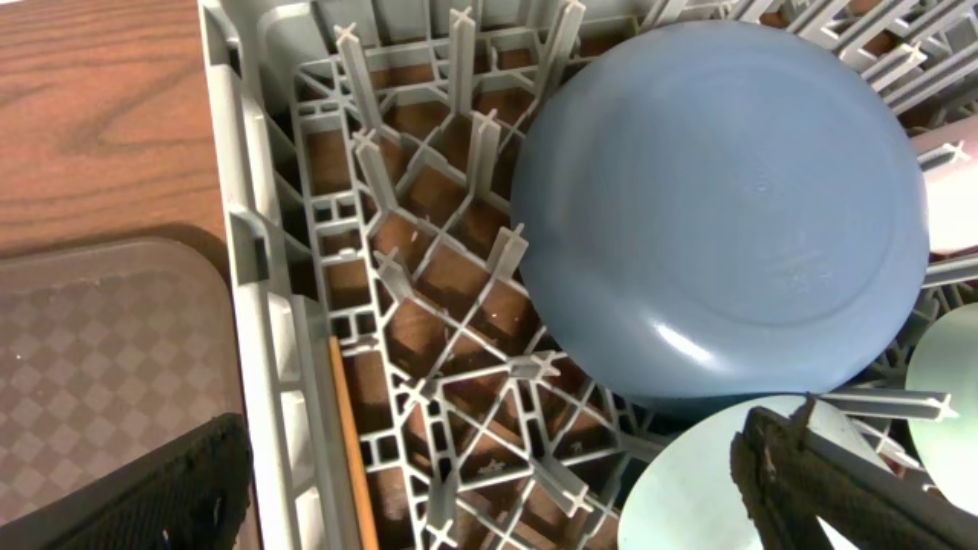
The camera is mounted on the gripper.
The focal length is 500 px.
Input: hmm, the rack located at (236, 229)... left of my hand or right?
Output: Left.
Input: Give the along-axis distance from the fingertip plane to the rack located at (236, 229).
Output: Around 10.9 centimetres.
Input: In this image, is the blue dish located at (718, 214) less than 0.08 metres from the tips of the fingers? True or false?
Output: False.
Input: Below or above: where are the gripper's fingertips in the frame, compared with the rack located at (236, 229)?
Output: Below.
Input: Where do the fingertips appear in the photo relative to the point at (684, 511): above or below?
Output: Above.
